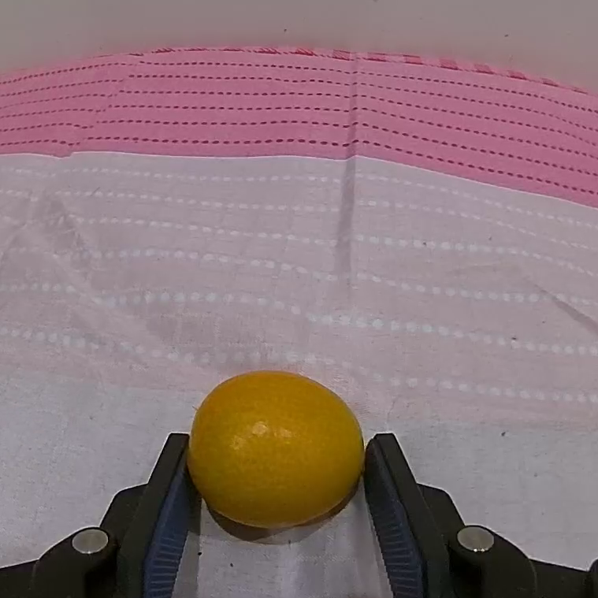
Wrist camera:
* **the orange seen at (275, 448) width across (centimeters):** 4.1
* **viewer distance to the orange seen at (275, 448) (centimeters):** 10.0
